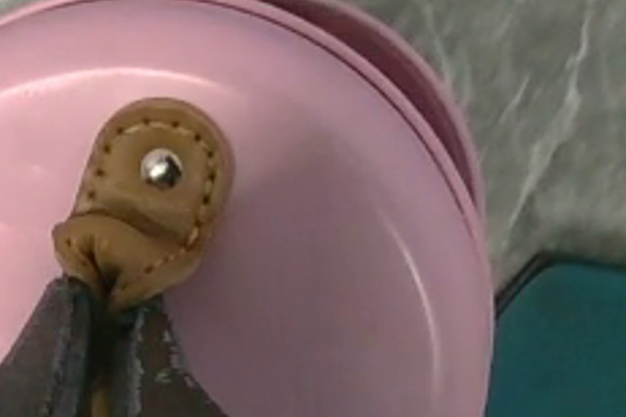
### To grasp the brown strap at pixel column 158, row 174, what opening width is needed? Give it in cm.
1.9 centimetres

### What is the length of the brown strap at pixel column 158, row 174 at its widest or tallest, whichever is longer? Give it in cm.
2.8 centimetres

### how far the brown strap at pixel column 158, row 174 from the pink lid at pixel column 334, row 318
Give it in cm.
3.2 centimetres

